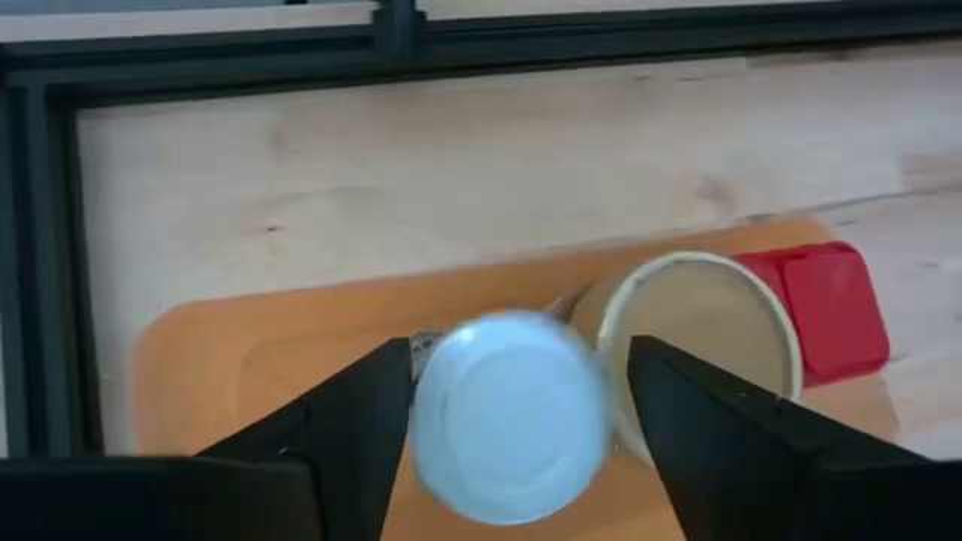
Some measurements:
Given the orange board seen at (227, 377) and the red-lidded container seen at (825, 307), the object closer to the gripper's fingertips is the red-lidded container.
the beige-lidded jar is the destination; in depth from the camera, the orange board seen at (227, 377) goes closer
Looking at the gripper, you'd find the beige-lidded jar off to the right in this shot.
